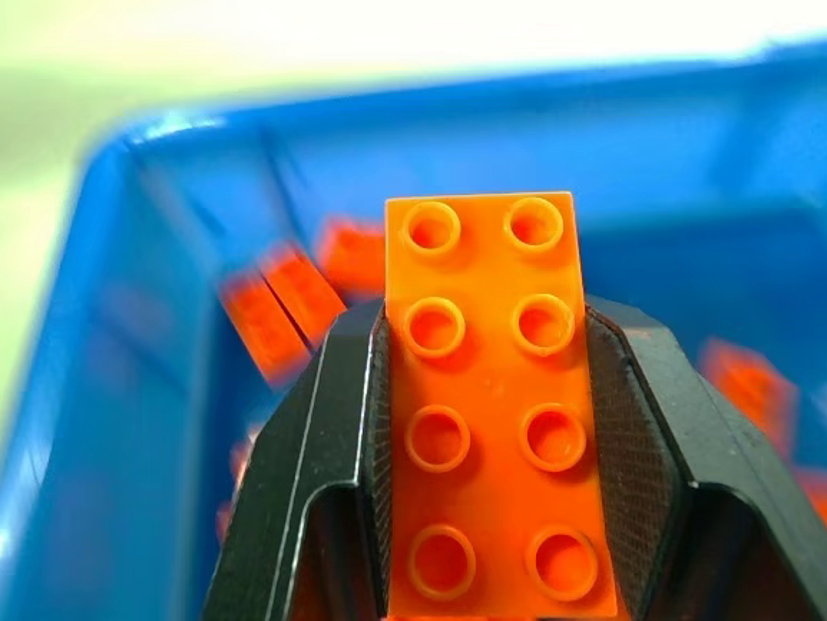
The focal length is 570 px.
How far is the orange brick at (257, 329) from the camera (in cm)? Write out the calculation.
True size ≈ 1.5 cm
Edges: (241, 339), (286, 313)
Apparent size = √((286 - 241)² + (339 - 313)²) = 52 px
Distance from the camera = focal length × true size / apparent size = 570 × 1.5 / 52 = 16.4 cm
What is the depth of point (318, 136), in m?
0.15
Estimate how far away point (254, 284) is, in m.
0.17
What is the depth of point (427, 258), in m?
0.09
